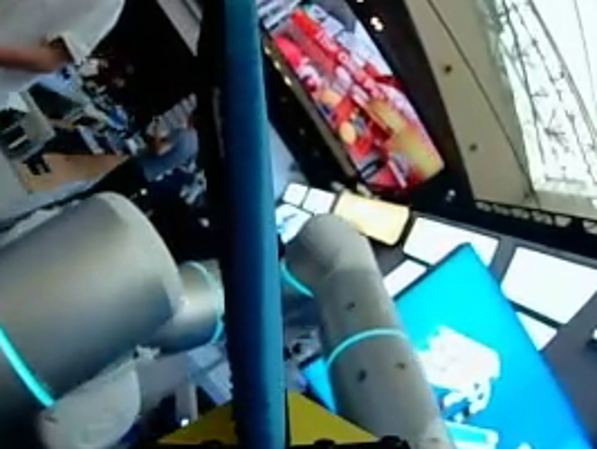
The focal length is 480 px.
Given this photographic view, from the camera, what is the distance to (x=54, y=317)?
0.216 m

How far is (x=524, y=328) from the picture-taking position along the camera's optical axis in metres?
1.398

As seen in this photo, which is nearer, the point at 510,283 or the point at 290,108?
the point at 510,283

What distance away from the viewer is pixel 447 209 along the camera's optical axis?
6276mm

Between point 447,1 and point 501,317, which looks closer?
point 501,317

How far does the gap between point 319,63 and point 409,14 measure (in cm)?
140.1

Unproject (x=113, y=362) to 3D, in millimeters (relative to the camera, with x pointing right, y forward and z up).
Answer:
(-104, 247, -79)

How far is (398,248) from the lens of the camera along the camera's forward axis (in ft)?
17.811

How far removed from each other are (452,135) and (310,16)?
2.522 m

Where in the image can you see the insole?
[245, 221]

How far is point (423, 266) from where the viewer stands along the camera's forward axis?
16.483 feet

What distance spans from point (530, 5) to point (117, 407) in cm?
578.3

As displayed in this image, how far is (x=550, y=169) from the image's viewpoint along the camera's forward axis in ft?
17.593

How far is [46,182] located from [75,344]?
2691mm

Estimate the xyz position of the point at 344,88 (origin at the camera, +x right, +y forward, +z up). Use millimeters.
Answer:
(636, 6260, 1840)

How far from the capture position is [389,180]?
6.465 meters

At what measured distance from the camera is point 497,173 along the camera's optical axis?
6051 mm

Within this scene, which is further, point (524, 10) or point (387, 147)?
point (387, 147)
